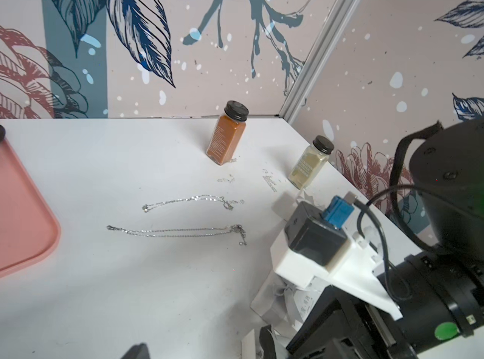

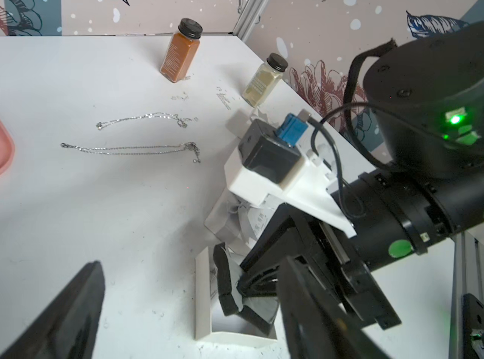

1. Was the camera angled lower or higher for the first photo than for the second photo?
higher
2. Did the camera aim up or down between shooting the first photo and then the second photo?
down
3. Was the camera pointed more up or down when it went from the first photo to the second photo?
down
